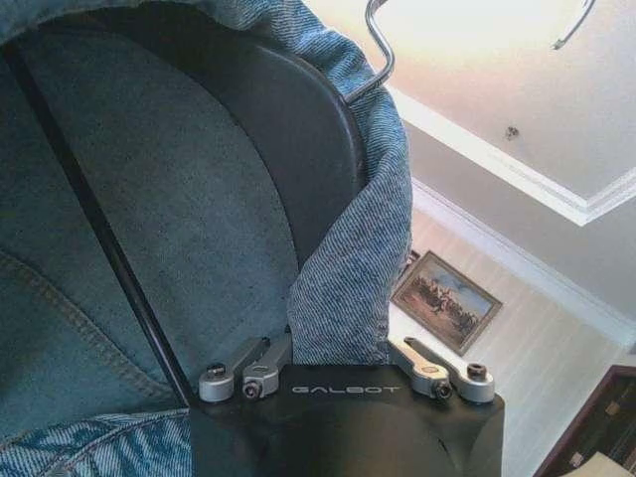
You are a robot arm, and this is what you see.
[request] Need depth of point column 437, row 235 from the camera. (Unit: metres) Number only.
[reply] 3.74
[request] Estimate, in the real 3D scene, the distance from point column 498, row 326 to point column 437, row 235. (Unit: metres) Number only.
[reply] 0.99
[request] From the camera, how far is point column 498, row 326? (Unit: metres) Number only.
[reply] 3.46
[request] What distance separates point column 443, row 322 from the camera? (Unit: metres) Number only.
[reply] 3.54
